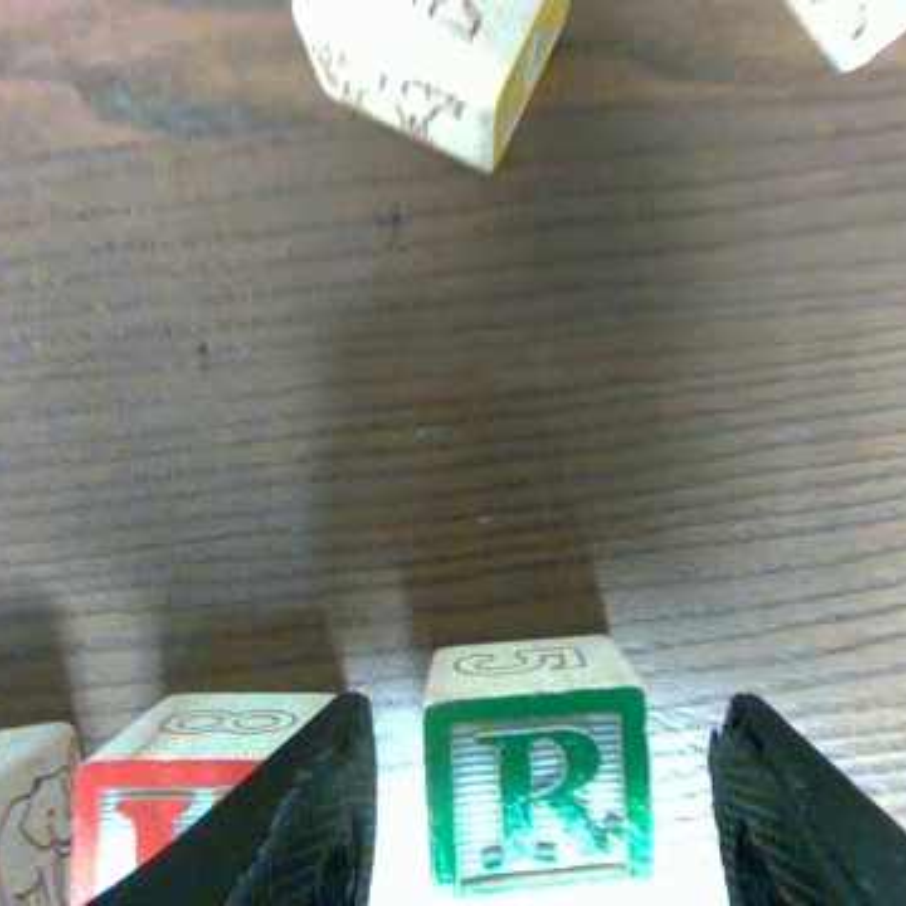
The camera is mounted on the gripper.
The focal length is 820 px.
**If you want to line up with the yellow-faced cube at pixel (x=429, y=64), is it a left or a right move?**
Left.

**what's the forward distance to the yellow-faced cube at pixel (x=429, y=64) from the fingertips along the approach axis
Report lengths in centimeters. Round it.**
5 cm.

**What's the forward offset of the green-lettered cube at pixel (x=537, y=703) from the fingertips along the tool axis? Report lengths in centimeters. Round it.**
1 cm.

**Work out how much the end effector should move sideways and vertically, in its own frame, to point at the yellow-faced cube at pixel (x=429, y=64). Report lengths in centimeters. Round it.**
1 cm to the left, then 7 cm up.

